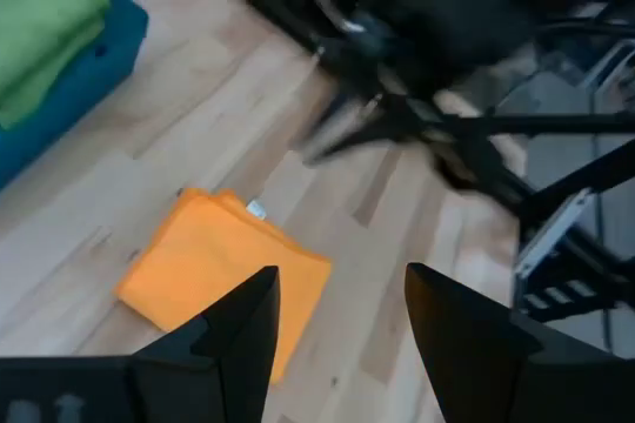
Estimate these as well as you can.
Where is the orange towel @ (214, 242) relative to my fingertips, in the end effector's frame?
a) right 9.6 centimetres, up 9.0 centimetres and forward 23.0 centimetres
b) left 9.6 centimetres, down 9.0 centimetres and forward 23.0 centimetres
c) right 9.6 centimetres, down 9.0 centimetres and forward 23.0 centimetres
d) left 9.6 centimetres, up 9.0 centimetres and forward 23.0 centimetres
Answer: b)
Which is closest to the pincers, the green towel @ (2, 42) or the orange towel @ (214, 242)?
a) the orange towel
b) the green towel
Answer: a)
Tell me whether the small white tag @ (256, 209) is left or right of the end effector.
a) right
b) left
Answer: b)
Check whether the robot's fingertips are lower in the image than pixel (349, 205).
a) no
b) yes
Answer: b)
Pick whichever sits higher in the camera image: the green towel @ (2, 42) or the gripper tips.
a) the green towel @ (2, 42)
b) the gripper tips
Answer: a)
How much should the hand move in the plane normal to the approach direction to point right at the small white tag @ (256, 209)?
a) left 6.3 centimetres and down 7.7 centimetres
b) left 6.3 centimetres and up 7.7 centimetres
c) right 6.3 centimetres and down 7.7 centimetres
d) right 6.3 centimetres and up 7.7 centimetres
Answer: a)
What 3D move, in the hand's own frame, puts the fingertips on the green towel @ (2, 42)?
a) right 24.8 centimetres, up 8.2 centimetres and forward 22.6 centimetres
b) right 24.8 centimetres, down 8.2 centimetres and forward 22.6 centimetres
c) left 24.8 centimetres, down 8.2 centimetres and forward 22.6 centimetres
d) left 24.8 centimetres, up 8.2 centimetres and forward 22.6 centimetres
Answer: d)
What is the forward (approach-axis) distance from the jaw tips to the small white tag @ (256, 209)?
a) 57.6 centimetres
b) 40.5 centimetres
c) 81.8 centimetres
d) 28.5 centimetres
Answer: d)
